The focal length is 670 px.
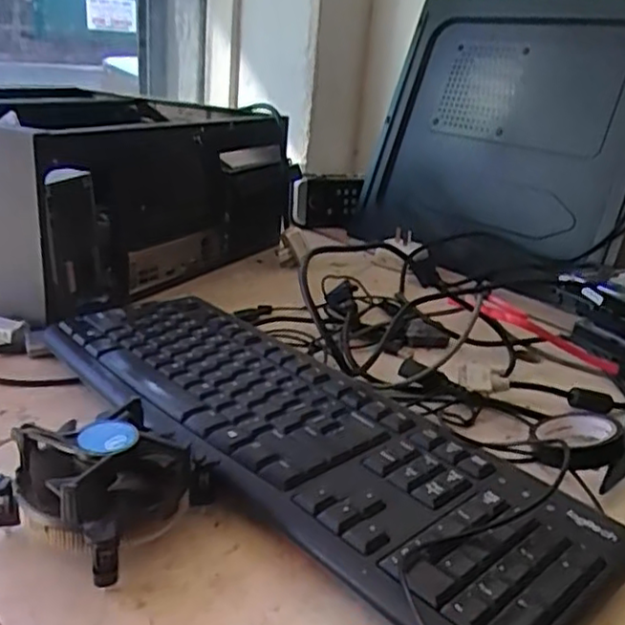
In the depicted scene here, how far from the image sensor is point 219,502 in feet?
1.247

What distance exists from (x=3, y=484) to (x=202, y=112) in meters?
0.552

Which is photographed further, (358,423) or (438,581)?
(358,423)

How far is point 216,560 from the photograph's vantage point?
1.159ft

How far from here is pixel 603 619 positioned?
33.2 centimetres

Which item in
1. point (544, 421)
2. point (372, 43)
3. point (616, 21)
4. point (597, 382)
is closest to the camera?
point (544, 421)

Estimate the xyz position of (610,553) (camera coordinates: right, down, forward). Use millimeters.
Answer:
(154, 125, 342)

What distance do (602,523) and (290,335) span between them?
12.13 inches

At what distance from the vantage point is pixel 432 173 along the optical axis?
0.820 m

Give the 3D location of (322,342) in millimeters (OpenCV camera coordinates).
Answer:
(9, 26, 579)

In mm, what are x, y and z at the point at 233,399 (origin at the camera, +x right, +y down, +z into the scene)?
(-52, 58, 444)

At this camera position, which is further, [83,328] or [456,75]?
[456,75]

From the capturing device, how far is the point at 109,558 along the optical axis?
0.319 meters

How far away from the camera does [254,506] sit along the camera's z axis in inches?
14.66

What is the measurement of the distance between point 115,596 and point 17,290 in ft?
1.099

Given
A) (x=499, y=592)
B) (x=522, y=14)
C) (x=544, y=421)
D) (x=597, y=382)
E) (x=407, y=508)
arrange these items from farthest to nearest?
(x=522, y=14) > (x=597, y=382) > (x=544, y=421) > (x=407, y=508) > (x=499, y=592)

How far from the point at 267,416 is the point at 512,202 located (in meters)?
0.463

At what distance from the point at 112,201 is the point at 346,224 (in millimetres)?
358

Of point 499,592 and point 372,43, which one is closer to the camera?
point 499,592

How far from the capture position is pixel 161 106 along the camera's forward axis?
0.802 m

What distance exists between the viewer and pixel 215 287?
28.11 inches

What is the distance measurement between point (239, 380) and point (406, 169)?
0.488 metres

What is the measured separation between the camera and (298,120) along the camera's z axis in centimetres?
89.1
